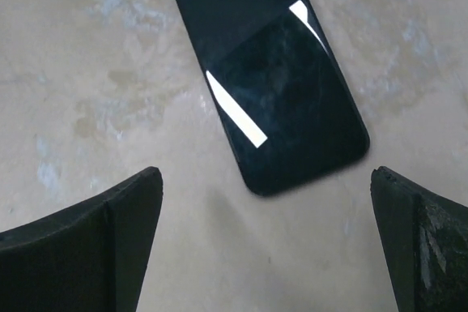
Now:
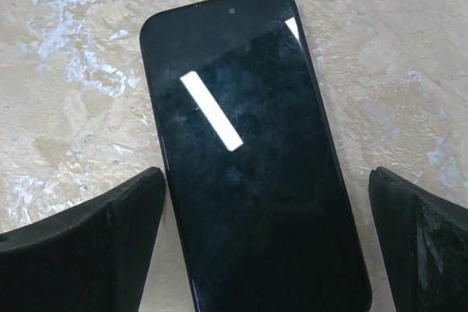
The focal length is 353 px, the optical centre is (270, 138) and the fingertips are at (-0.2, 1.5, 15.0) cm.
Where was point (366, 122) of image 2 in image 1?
[350, 18]
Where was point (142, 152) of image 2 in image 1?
[186, 67]
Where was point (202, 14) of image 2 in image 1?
out of view
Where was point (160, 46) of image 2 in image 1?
out of view
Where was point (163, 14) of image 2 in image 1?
out of view
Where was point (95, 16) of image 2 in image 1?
out of view
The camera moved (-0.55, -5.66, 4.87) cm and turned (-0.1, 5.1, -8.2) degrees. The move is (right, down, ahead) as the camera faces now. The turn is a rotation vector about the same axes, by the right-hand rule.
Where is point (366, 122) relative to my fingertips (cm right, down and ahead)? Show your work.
Same point in image 1: (350, 18)
Lens distortion: small
Corrected for the turn = (350, 18) rotated by (0.1, -5.1, 8.2) degrees = (334, 30)
Parallax in y = 30 - 122 = -92 px
Pixels from centre = 30 - 138 = -108 px
Depth = (focal length × move down - pixels from centre × move ahead) / parallax = (353 × (-5.66) - (-108) × 4.87) / (-92) = (-1997.98 - (-525.96)) / (-92) = -1472.02 / (-92) = 16.0 cm
Right of the camera = (x - centre x) × depth / focal length = (366 - 270) × 16.0 / 353 = 4.4 cm
Down from the camera = (y - centre y) × depth / focal length = (122 - 138) × 16.0 / 353 = -0.7 cm
Offset = (right, down, depth) - fingertips = (4.4, -0.7, 16.0) - (-0.2, 1.5, 15.0) = (4.6, -2.2, 1.0) cm
Between the fingers? no
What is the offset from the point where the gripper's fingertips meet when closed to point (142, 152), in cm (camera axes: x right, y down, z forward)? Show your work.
Same point in image 1: (186, 67)
Lens distortion: small
Corrected for the turn = (186, 67) rotated by (0.1, -5.1, 8.2) degrees = (164, 51)
Parallax in y = 51 - 152 = -101 px
Pixels from centre = 51 - 138 = -87 px
Depth = (focal length × move down - pixels from centre × move ahead) / parallax = (353 × (-5.66) - (-87) × 4.87) / (-101) = (-1997.98 - (-423.69)) / (-101) = -1574.29 / (-101) = 15.6 cm
Right of the camera = (x - centre x) × depth / focal length = (142 - 270) × 15.6 / 353 = -5.7 cm
Down from the camera = (y - centre y) × depth / focal length = (152 - 138) × 15.6 / 353 = 0.6 cm
Offset = (right, down, depth) - fingertips = (-5.7, 0.6, 15.6) - (-0.2, 1.5, 15.0) = (-5.5, -0.9, 0.6) cm
Between the fingers? no
